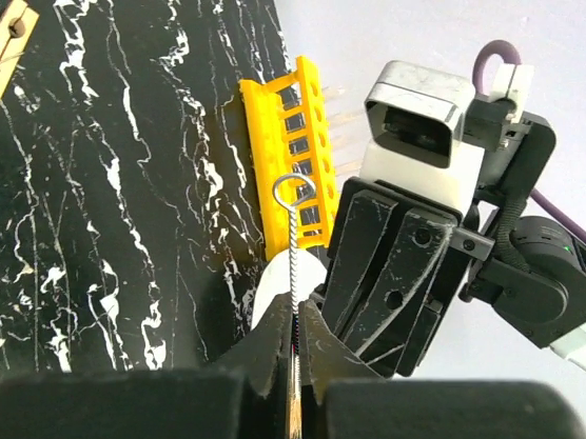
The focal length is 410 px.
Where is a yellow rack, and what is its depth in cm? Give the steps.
Pixel: (267, 115)
Endpoints: (254, 162), (330, 151)
Span in pixels = √((330 - 254)² + (162 - 151)²) = 77 px
Physical span ≈ 9.7 cm
Distance from the camera = focal length · physical span / span in pixels = 410 · 9.7 / 77 = 51.6 cm
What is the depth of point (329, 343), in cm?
9.9
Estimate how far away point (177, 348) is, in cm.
37.0
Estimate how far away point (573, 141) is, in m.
0.562
